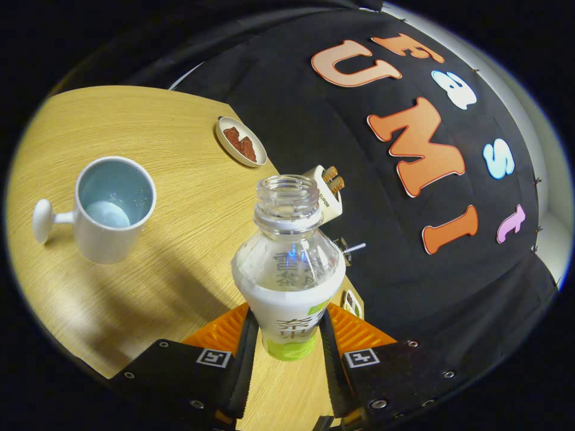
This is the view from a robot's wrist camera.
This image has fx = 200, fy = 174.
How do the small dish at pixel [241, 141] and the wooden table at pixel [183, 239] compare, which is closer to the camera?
The wooden table sits closer.

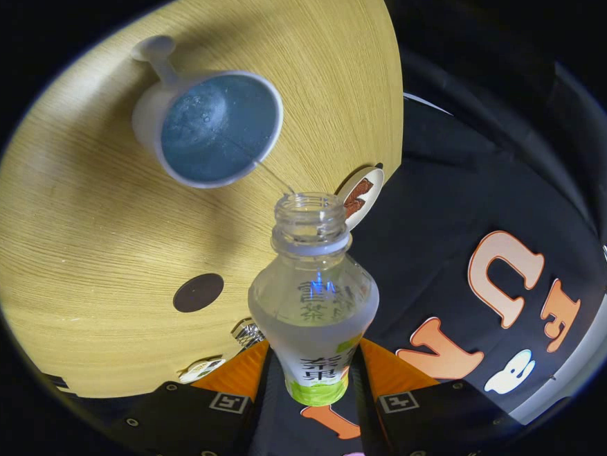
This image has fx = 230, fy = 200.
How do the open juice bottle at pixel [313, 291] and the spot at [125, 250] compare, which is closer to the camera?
The open juice bottle at pixel [313, 291] sits closer.

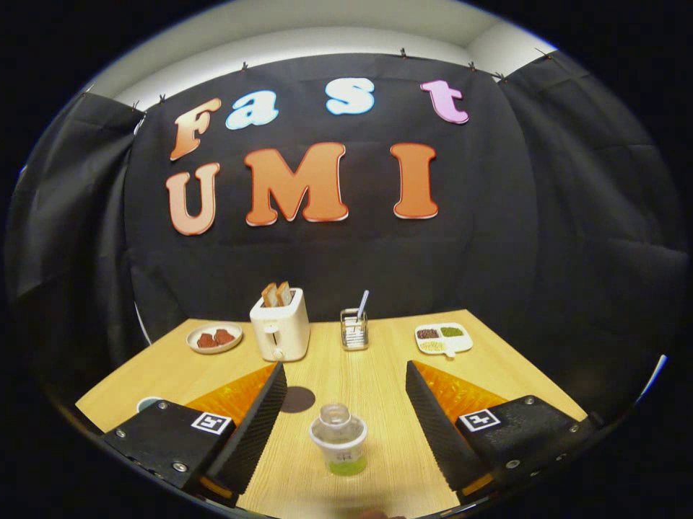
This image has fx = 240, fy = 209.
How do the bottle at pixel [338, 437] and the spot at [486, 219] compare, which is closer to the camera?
The bottle at pixel [338, 437] sits closer.

